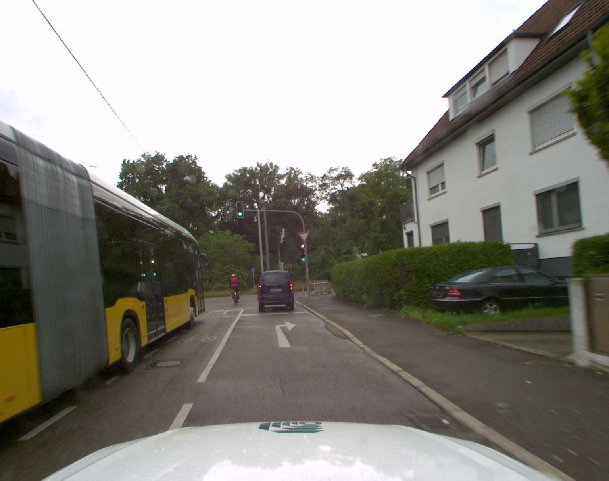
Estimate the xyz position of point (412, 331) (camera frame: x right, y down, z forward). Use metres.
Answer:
(2.62, 2.22, 9.40)

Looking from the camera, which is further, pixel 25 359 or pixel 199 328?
pixel 199 328

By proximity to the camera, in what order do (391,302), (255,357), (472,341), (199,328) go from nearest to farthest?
1. (255,357)
2. (472,341)
3. (199,328)
4. (391,302)

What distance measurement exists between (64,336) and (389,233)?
4636cm

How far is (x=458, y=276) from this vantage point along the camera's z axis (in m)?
11.5

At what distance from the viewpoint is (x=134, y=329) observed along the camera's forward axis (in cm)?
692

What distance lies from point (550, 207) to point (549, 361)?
29.8 ft

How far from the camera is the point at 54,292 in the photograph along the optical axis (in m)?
4.41

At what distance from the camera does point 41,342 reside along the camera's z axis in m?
4.05

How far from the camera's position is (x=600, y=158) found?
5.77m

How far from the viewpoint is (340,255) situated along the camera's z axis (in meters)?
50.5

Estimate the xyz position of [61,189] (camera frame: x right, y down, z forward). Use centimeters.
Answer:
(-315, -65, 490)

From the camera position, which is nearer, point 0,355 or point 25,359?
point 0,355

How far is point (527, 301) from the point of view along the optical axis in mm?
10249

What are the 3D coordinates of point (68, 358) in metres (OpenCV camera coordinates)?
(-2.93, 1.44, 4.52)

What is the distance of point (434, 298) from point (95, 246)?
8.57 meters

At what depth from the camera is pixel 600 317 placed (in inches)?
206

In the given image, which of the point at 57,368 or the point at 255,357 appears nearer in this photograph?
the point at 57,368

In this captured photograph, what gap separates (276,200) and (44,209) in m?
48.4

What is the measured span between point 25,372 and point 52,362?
0.52 m

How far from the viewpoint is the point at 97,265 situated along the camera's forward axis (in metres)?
5.50

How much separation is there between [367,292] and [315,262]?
32.2 metres

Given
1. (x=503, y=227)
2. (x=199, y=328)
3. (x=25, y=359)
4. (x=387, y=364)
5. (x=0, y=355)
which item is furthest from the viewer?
(x=503, y=227)
